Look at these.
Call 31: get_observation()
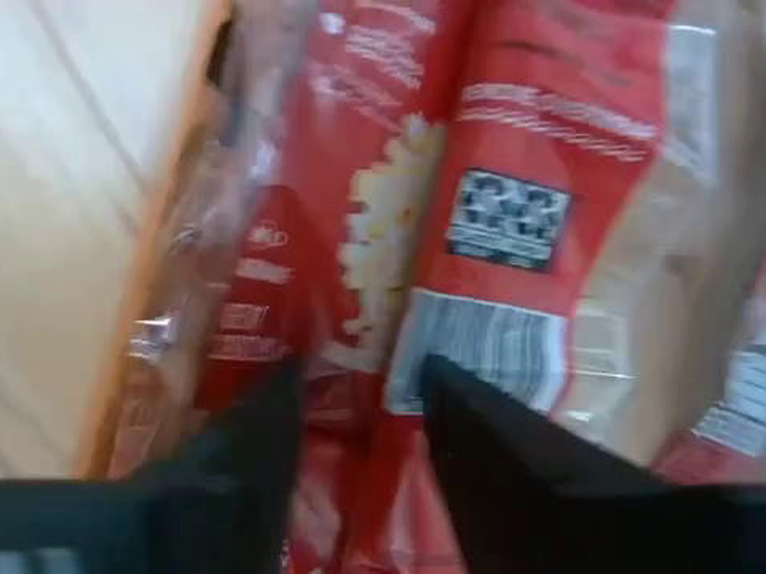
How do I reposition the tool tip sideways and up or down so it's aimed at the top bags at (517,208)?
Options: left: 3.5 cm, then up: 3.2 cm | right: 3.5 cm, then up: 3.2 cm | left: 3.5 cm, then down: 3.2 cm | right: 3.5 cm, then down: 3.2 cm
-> right: 3.5 cm, then up: 3.2 cm
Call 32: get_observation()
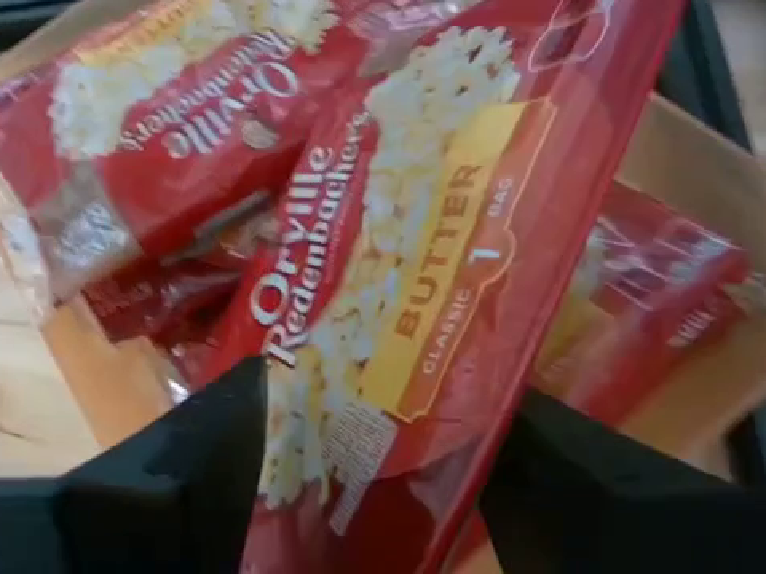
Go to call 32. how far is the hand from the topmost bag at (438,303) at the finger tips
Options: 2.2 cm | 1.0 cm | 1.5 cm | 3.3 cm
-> 3.3 cm
